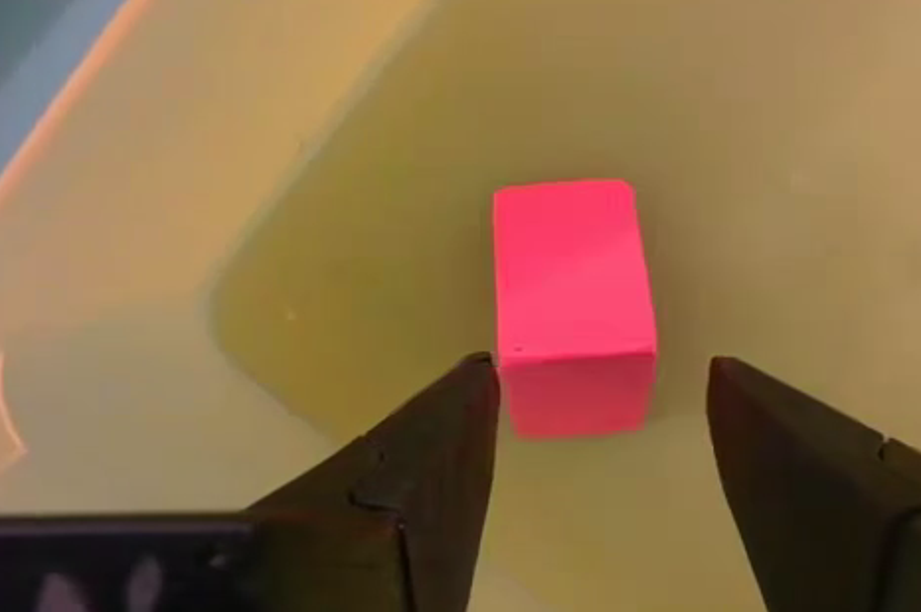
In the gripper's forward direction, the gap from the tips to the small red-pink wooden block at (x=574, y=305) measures 1.0cm.
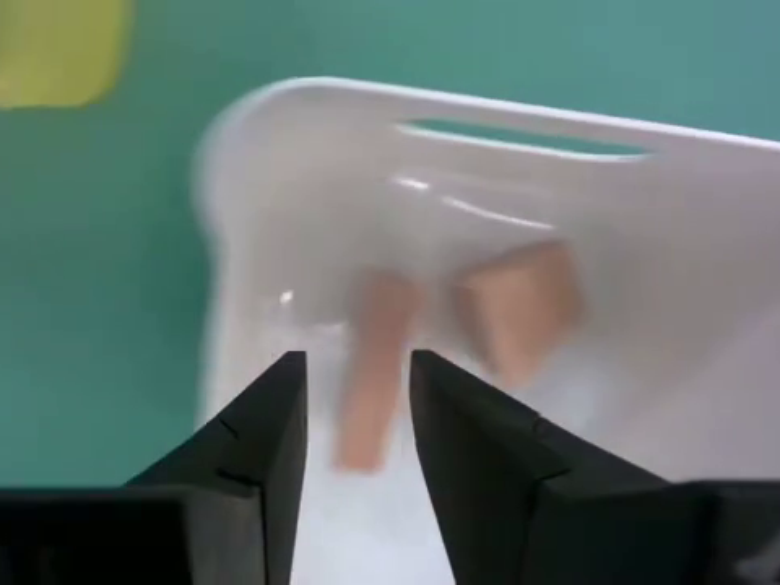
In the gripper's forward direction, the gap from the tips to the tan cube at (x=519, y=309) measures 4.9cm.
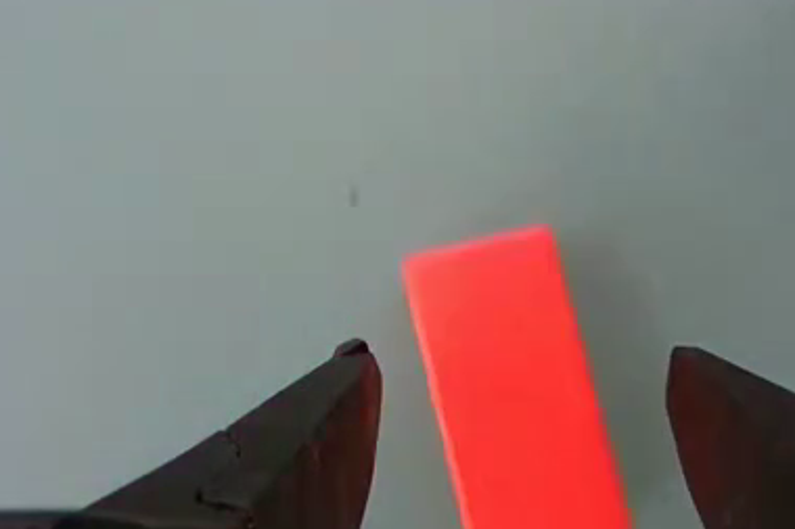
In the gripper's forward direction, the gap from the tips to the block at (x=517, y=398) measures 1.1cm.
